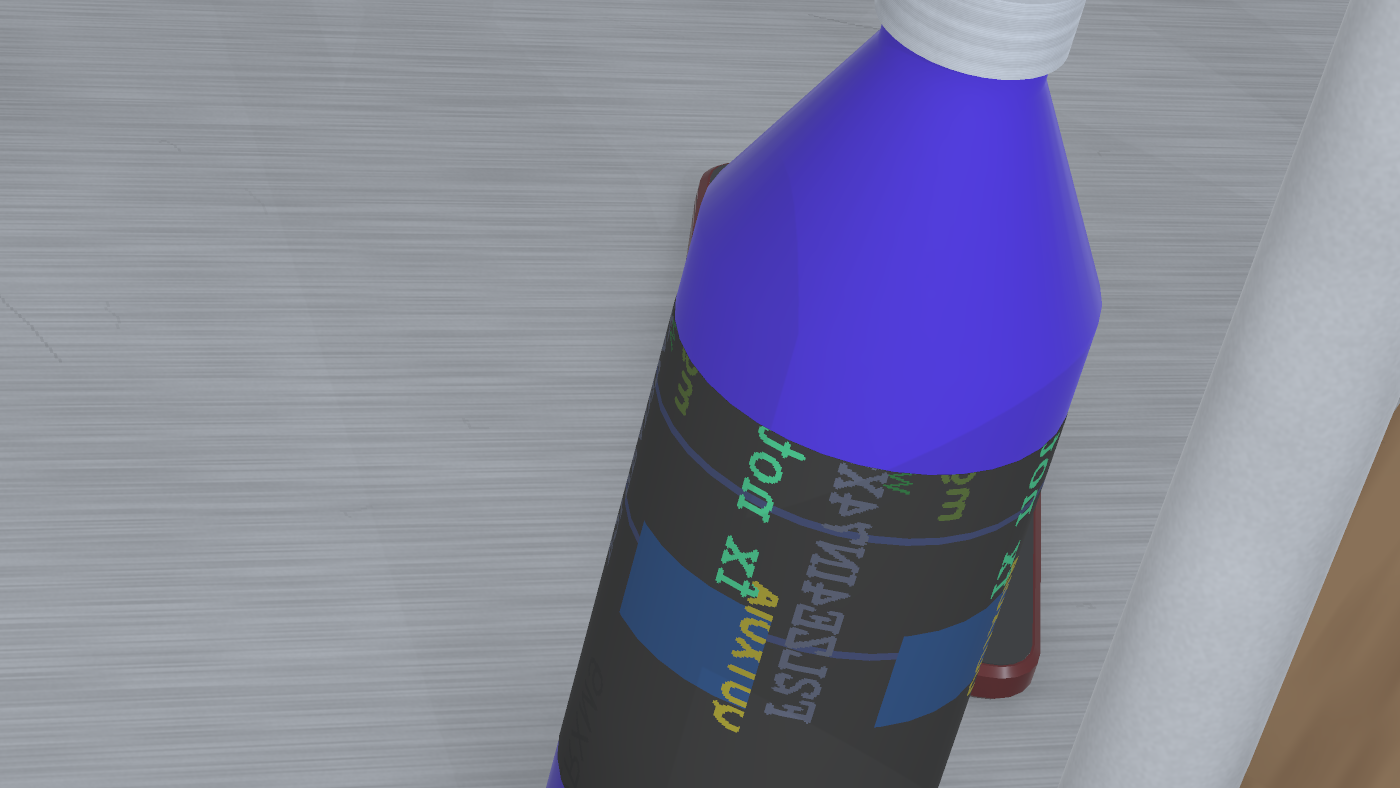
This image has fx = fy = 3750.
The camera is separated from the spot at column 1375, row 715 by 0.432 meters.
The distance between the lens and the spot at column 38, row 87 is 0.799 meters.
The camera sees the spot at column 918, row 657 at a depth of 0.593 meters.
